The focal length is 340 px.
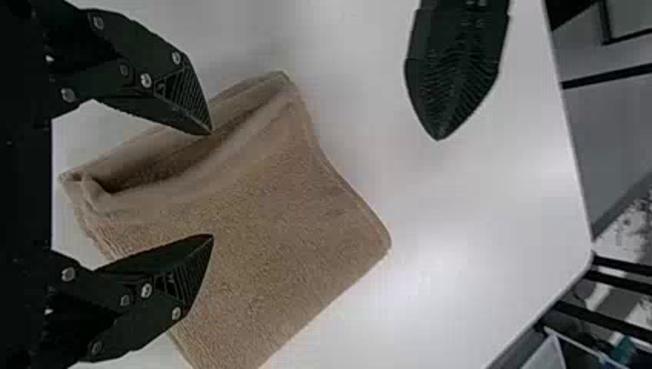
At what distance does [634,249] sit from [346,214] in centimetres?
292.5

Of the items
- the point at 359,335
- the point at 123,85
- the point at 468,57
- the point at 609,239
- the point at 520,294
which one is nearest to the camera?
the point at 123,85

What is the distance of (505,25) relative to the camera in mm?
197

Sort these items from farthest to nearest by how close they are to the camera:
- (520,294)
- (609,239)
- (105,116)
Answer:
1. (609,239)
2. (520,294)
3. (105,116)

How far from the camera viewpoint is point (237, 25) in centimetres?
28.5

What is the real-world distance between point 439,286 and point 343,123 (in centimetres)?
22.6

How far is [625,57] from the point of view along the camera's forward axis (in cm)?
216.8

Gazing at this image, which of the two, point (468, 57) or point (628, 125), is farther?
point (628, 125)

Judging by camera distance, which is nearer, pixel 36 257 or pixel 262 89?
pixel 36 257

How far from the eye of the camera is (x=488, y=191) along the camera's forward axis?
1.401ft

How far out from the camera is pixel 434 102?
0.208 m

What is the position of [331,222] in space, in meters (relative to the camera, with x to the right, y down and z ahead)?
(0.000, 0.033, 0.282)

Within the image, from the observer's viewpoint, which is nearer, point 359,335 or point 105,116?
point 105,116

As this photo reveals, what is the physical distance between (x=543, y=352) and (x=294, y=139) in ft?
6.862

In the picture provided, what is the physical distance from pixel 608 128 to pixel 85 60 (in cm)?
275.2

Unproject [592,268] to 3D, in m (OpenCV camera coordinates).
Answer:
(1.588, 0.517, 2.006)

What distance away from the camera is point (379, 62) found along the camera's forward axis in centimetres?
34.9

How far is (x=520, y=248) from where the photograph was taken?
459 mm

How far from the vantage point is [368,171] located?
13.75 inches

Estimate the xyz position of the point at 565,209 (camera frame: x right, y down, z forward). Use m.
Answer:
(0.354, 0.040, 0.500)

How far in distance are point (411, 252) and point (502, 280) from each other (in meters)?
0.163

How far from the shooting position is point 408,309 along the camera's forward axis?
0.378 m

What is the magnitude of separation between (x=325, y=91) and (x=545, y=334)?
2.131m
